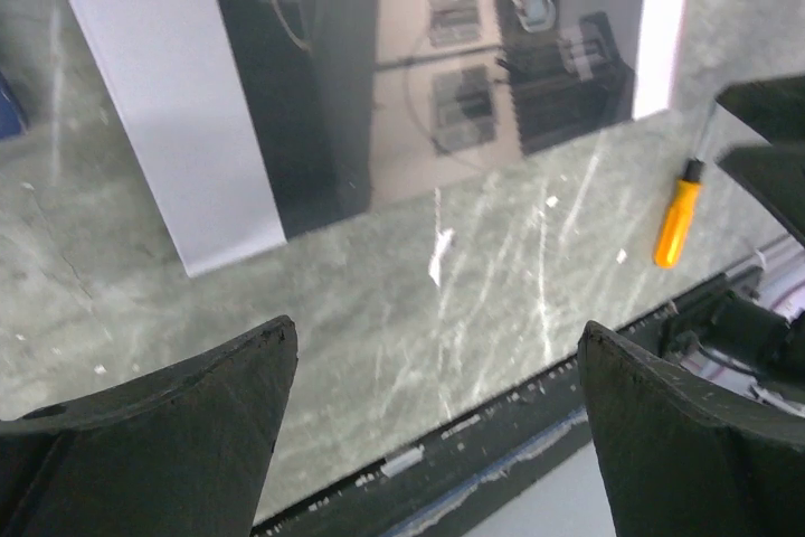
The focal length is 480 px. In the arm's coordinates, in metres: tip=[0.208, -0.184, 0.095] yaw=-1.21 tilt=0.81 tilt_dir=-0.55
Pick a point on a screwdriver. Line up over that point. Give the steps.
Screwdriver: pixel (679, 215)
Spot straight below the gripper: (319, 249)
Gap right in the image ≈ 0.284 m
Gap up in the image ≈ -0.037 m, ignoring height (the point only appears above the landing spot because of the viewpoint)
Image right, in the arm's axes = (cos(yaw), sin(yaw)) = (cos(-1.21), sin(-1.21)) = (0.353, -0.936)
Image up, in the arm's axes = (-sin(yaw), cos(yaw)) = (0.936, 0.353)
Move = gap right * image right + gap up * image up = 0.284 * (0.353, -0.936) + (-0.037) * (0.936, 0.353) = (0.066, -0.279) m
Target = tip + move = (0.208, -0.184) + (0.066, -0.279) = (0.274, -0.463) m
Length of the move = sqrt(0.066^2 + (-0.279)^2) = 0.287 m
Lined up before moving (within 0.02 m)? 0.287 >= 0.02, so no
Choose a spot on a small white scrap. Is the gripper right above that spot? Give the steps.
Small white scrap: pixel (442, 243)
Spot straight below the gripper: (319, 249)
Gap right in the image ≈ 0.066 m
Gap up in the image ≈ -0.013 m
Image right, in the arm's axes = (cos(yaw), sin(yaw)) = (cos(-1.21), sin(-1.21)) = (0.353, -0.936)
Image up, in the arm's axes = (-sin(yaw), cos(yaw)) = (0.936, 0.353)
Move = gap right * image right + gap up * image up = 0.066 * (0.353, -0.936) + (-0.013) * (0.936, 0.353) = (0.011, -0.066) m
Target = tip + move = (0.208, -0.184) + (0.011, -0.066) = (0.219, -0.250) m
Length of the move = sqrt(0.011^2 + (-0.066)^2) = 0.067 m
Lined up (within 0.02 m)? 0.067 >= 0.02, so no
